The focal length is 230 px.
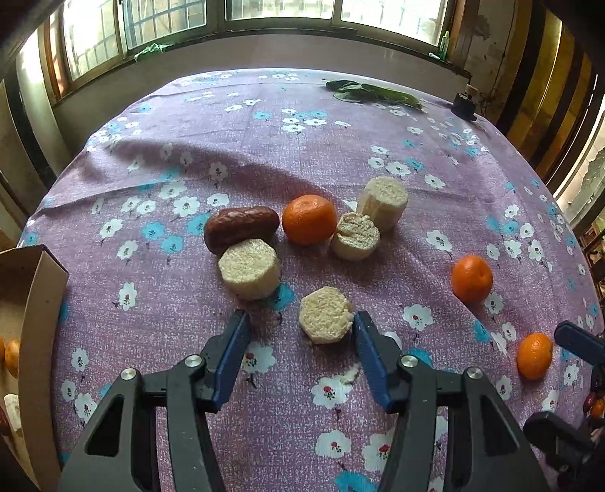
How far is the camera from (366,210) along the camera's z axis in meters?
0.151

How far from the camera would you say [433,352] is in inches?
4.64

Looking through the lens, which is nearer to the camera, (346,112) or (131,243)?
(131,243)

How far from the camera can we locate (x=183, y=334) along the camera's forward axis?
118 mm

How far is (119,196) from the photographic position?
0.580 feet

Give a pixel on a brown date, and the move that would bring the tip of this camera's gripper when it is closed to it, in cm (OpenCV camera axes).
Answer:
(240, 227), offset (-3.6, -5.1, 0.1)

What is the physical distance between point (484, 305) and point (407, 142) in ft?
0.726

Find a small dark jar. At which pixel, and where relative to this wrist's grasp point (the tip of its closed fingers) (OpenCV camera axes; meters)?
[464,104], offset (0.383, -0.391, 0.228)

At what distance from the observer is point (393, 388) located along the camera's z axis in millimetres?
66

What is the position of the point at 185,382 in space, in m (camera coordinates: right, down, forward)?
(-0.039, 0.043, 0.063)

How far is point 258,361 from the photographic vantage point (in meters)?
0.113

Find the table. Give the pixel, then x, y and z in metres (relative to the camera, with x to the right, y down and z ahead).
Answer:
(340, 151), at (0.040, -0.108, 0.223)

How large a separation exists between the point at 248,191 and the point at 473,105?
572 mm

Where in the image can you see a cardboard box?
[42,303]

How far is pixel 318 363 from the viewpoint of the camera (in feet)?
0.375

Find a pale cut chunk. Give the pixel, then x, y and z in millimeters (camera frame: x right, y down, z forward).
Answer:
(325, 314), at (12, 30, 116)

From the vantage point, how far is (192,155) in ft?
0.619

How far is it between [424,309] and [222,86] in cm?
50.4

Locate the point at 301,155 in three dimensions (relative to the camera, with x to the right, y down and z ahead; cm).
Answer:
(0.0, -9.9, 21.6)

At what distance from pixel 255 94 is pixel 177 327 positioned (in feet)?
1.256

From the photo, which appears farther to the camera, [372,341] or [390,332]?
[390,332]

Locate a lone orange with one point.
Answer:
[472,278]

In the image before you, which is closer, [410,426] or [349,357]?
[410,426]
